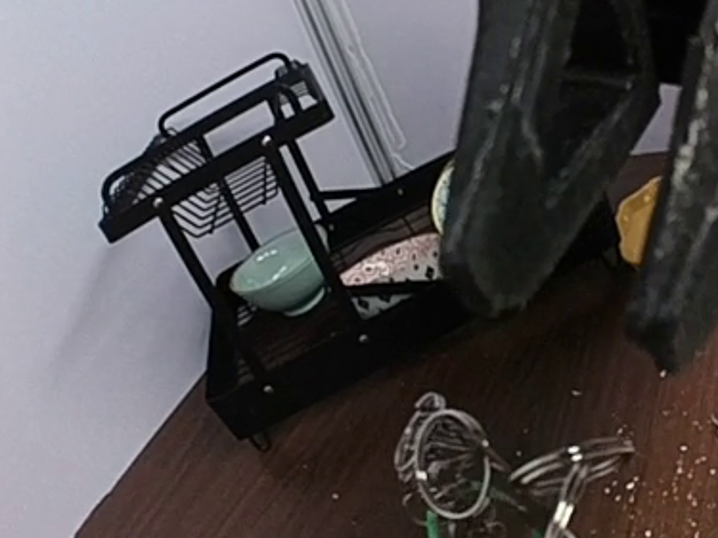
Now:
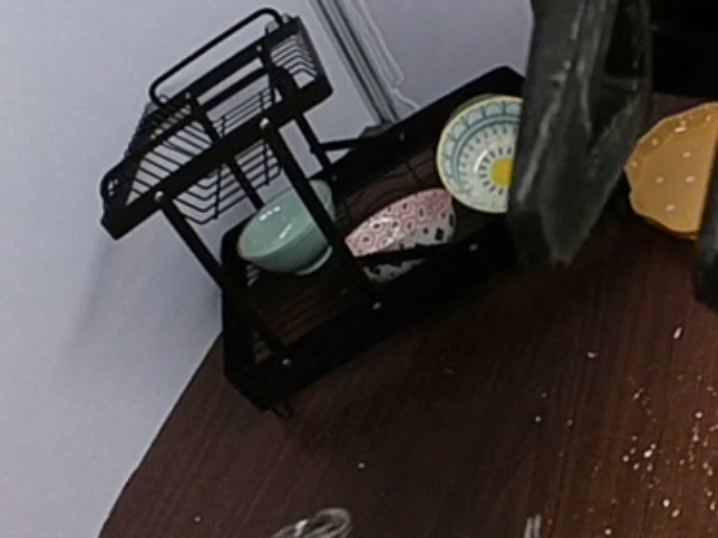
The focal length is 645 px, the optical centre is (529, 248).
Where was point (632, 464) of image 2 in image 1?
[614, 496]
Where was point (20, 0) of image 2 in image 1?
[44, 18]
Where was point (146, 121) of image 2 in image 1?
[152, 150]
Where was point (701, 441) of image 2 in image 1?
[686, 473]
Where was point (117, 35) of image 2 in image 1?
[133, 66]
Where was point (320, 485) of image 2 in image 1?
[292, 513]
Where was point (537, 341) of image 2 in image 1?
[521, 381]
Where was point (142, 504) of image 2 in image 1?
[109, 527]
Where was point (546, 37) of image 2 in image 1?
moved
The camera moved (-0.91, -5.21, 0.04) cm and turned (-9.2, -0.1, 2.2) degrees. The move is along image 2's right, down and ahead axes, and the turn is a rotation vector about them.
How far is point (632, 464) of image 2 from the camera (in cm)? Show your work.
Match in image 1: (614, 496)
Lens distortion: too large to triangulate
Depth ≈ 41.6 cm
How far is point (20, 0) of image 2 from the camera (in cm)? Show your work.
Match in image 1: (44, 18)
Lens distortion: too large to triangulate
Depth ≈ 46.5 cm
